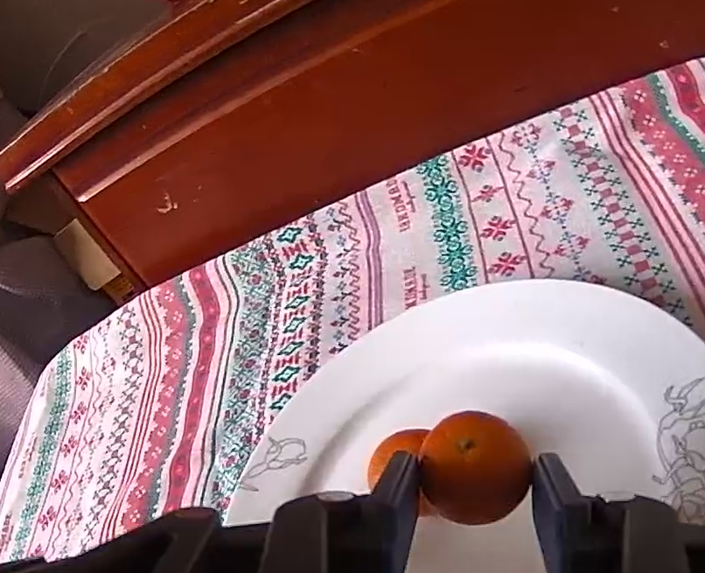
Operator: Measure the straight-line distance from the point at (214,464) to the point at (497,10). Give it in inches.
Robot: ~10.8in.
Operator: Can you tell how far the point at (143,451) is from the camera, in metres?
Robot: ~0.360m.
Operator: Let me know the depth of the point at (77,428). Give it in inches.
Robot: ~16.5in.
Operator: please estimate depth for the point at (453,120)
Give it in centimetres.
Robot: ~36.2cm.
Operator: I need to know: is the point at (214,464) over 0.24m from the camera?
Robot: Yes.
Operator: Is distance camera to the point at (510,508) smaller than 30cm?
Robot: Yes.
